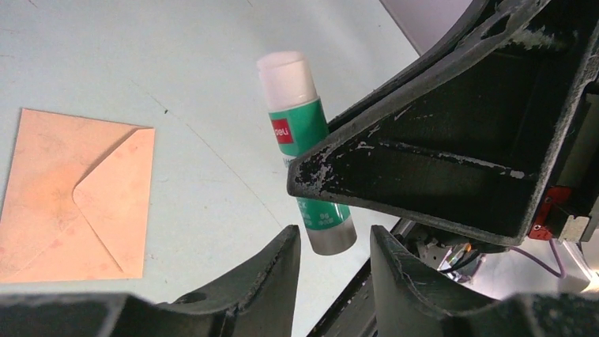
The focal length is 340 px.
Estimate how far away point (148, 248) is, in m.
0.347
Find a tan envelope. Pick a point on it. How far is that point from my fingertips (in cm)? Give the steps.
Where the fingertips would meet: at (333, 234), depth ≈ 14.9 cm
Tan envelope: at (75, 198), depth ≈ 32.4 cm
Forward = object depth − fingertip depth = 32.4 − 14.9 = 17.5 cm
Right of the fingertips ≈ -25.1 cm
Down from the fingertips ≈ -1.1 cm
Straight-line distance = √(forward² + right² + down²) = √(17.5² + (-25.1)² + (-1.1)²) = 30.6 cm
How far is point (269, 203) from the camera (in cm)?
42.3
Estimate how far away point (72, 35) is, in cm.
35.8
